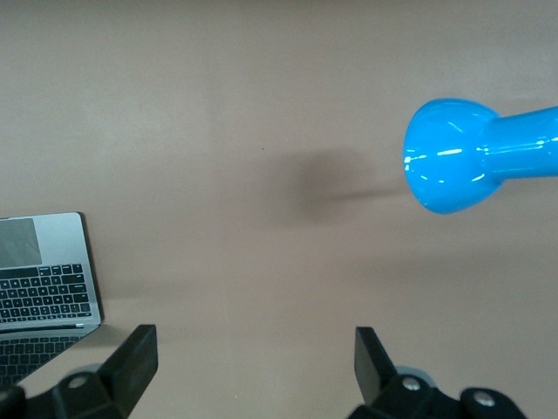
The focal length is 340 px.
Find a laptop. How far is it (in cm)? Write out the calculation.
Pixel: (49, 296)
Endpoints: (51, 214), (51, 359)
Size in pixels = 359 - 214 = 145 px
Actual size ~ 23.7 cm
Depth = focal length * actual size / size in pixels = 340 * 23.7 / 145 = 55.6 cm
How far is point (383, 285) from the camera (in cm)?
59.4
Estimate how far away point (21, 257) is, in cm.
59.4
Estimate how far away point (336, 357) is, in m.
0.620
